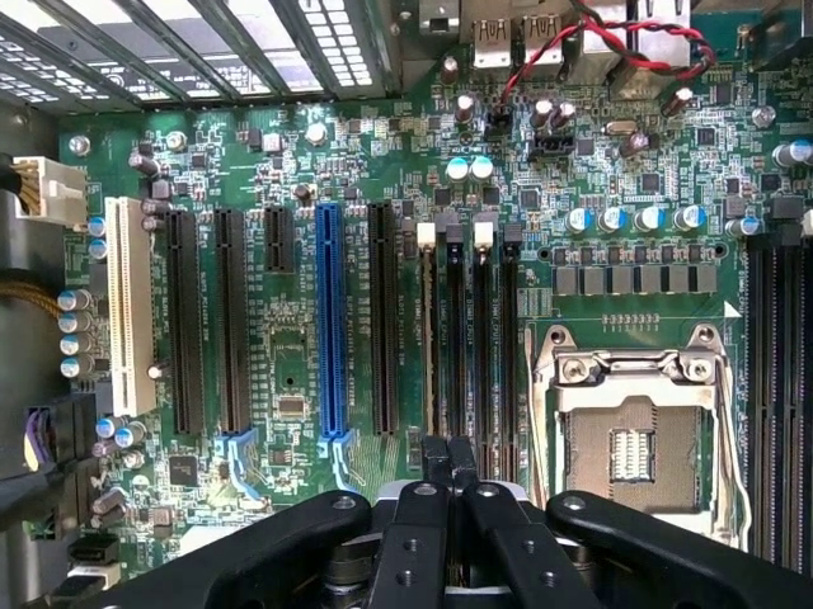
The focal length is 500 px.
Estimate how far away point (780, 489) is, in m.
0.19
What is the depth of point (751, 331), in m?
0.19
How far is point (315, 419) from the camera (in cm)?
20.4
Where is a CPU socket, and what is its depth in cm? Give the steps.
Pixel: (631, 444)
Endpoints: (534, 436), (733, 435)
Apparent size = sqrt((733 - 534)^2 + (436 - 435)^2) = 199 px
Physical size ≈ 7.5 cm
Distance = focal length * physical size / apparent size = 500 * 7.5 / 199 = 18.8 cm
